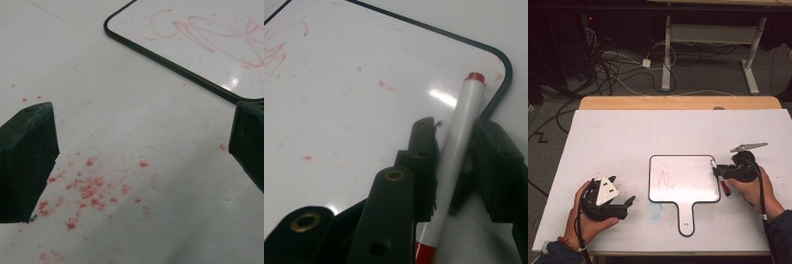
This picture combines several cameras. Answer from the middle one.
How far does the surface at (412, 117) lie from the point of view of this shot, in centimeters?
Roughly 12.4 centimeters
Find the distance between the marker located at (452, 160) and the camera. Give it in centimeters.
Roughly 9.0 centimeters
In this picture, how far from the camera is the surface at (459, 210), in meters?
Roughly 0.099 meters
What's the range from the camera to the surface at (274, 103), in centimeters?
Roughly 16.9 centimeters
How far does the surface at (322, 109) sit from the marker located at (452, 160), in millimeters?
Roughly 91 millimeters
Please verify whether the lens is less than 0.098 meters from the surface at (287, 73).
No
